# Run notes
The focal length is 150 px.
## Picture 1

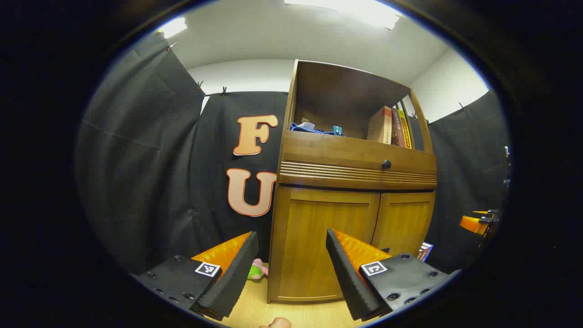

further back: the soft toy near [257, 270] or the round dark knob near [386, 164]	The soft toy.
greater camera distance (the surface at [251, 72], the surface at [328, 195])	The surface at [251, 72].
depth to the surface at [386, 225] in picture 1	31cm.
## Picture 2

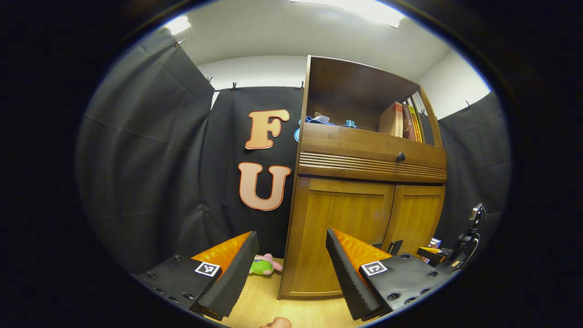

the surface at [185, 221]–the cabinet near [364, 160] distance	98cm.
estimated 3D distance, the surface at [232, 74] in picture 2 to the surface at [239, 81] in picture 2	18cm.
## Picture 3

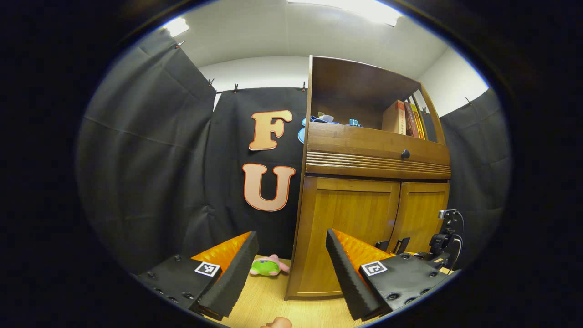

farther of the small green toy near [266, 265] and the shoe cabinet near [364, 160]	The small green toy.
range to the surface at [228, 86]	107cm.
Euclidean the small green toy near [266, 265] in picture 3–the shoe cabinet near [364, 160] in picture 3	69cm.
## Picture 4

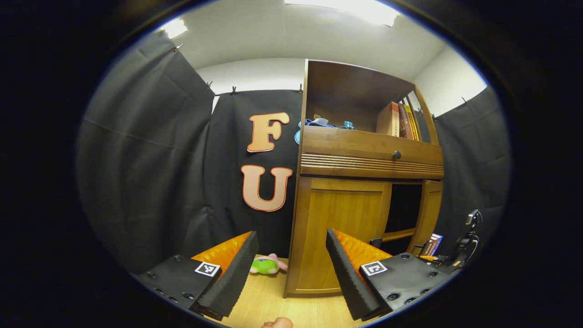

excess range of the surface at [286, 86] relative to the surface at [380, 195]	72cm.
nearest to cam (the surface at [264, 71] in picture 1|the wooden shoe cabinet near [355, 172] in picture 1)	The wooden shoe cabinet near [355, 172] in picture 1.
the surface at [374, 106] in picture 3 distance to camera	69cm.
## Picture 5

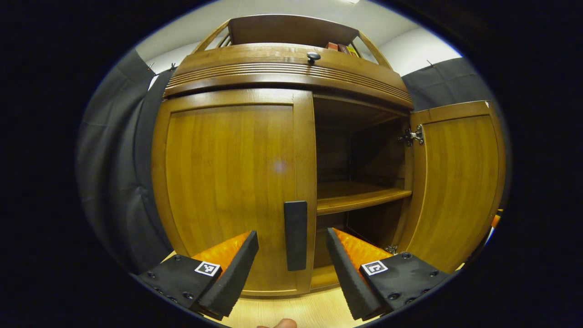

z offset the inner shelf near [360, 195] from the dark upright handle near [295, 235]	12cm.
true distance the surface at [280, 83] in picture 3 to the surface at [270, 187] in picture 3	95cm.
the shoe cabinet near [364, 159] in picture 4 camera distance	35cm.
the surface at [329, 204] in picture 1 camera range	33cm.
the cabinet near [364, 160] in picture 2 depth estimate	33cm.
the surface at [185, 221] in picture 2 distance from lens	66cm.
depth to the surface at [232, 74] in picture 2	106cm.
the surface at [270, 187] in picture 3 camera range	86cm.
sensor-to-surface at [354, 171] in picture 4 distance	35cm.
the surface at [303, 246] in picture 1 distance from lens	31cm.
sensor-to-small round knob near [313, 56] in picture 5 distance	20cm.
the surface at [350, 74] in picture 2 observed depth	49cm.
